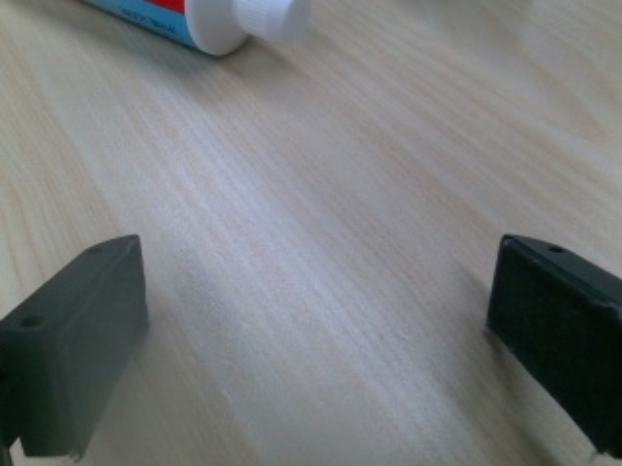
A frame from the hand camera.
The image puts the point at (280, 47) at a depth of 14.8 centimetres.
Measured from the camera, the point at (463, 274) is 11.1 centimetres away.
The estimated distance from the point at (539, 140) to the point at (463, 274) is 5.4 centimetres.
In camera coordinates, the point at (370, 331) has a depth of 10.3 centimetres.
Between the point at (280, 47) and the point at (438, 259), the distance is 9.2 centimetres.
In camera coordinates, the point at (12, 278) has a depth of 10.3 centimetres.
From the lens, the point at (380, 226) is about 11.6 centimetres away.
